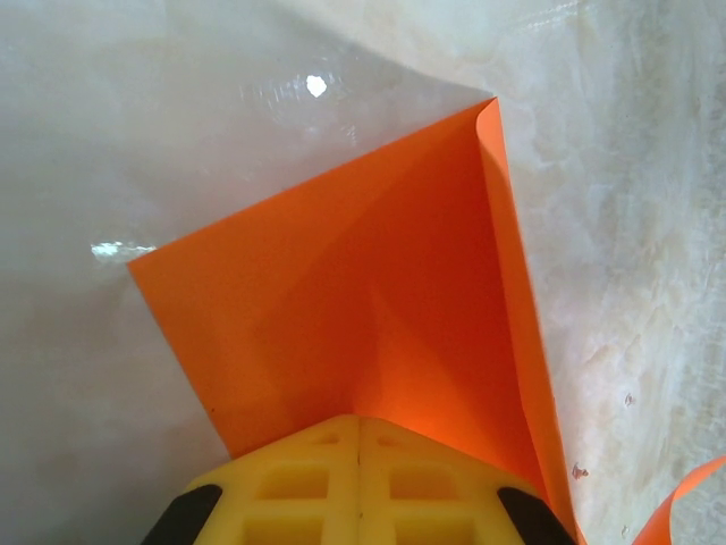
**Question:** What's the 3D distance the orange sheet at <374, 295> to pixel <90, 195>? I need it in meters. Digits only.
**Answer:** 0.055

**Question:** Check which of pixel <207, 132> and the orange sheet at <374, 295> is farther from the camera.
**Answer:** orange sheet at <374, 295>

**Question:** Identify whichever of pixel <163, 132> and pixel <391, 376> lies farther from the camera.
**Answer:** pixel <391, 376>

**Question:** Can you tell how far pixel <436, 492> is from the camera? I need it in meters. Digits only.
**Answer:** 0.072

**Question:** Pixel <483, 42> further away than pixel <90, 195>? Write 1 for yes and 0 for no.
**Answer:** 1

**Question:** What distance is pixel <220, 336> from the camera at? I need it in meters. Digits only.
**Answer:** 0.073

